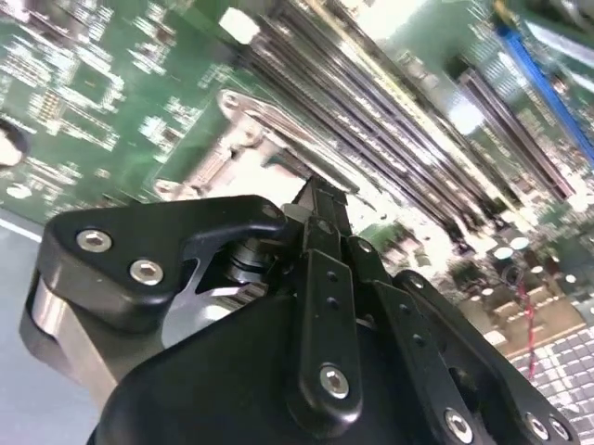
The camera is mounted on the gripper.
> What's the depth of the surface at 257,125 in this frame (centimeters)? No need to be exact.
15 centimeters
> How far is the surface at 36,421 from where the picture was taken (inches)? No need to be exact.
11 inches
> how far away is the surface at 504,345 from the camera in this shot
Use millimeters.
223 millimeters
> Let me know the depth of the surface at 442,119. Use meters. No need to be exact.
0.15 meters
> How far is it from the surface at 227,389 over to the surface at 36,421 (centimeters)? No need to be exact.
31 centimeters
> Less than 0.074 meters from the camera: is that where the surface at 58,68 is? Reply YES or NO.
NO
